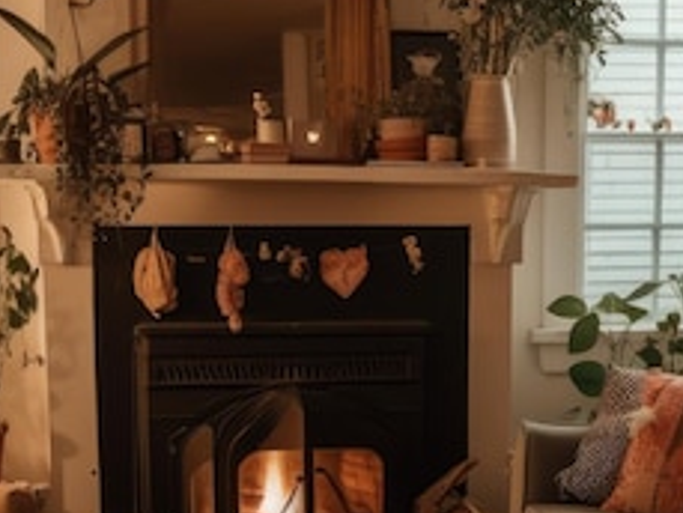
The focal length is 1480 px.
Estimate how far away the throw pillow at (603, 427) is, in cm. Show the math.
Edge pixels: (640, 369), (575, 503)
True size ≈ 39.9 cm
Size in the image = sqrt((640 - 575)^2 + (503 - 369)^2) = 149 px
Distance = focal length * true size / size in the image = 1480 * 39.9 / 149 = 396.3 cm
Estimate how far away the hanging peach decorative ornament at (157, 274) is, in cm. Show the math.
Edge pixels: (153, 231), (161, 317)
True size ≈ 25.8 cm
Size in the image = sqrt((161 - 153)^2 + (317 - 231)^2) = 86 px
Distance = focal length * true size / size in the image = 1480 * 25.8 / 86 = 444.0 cm
